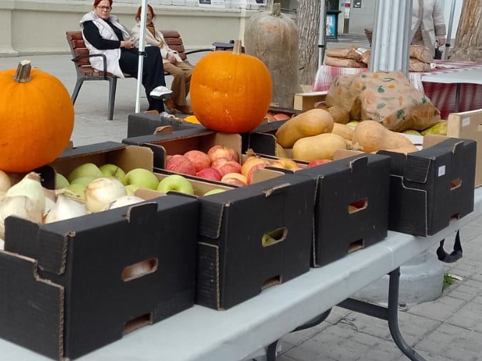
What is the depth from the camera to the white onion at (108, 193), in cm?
200.8
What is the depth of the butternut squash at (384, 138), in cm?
294.7
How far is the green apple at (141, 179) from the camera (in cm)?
231.8
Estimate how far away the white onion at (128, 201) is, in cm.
187.0
